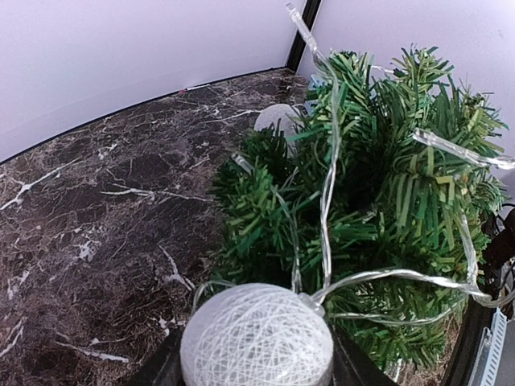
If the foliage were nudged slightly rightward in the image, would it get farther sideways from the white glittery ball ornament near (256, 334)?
Yes.
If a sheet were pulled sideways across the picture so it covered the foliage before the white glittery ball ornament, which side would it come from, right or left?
Right.
